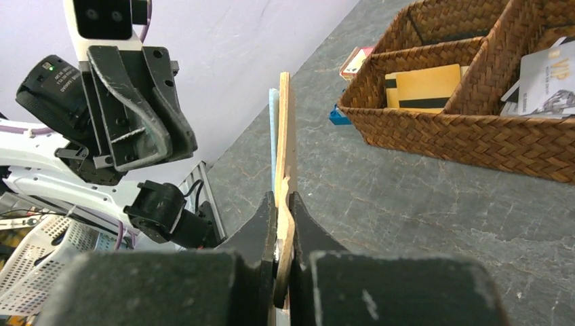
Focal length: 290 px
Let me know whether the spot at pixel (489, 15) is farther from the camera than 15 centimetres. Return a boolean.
True
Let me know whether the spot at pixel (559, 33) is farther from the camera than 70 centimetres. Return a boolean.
False
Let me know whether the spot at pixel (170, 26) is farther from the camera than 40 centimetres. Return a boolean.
True
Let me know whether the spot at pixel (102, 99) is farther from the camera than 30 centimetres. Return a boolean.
False
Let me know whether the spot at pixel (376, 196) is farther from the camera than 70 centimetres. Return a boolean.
False
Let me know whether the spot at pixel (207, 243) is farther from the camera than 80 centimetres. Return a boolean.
False
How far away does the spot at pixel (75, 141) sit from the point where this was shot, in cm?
32.0 centimetres
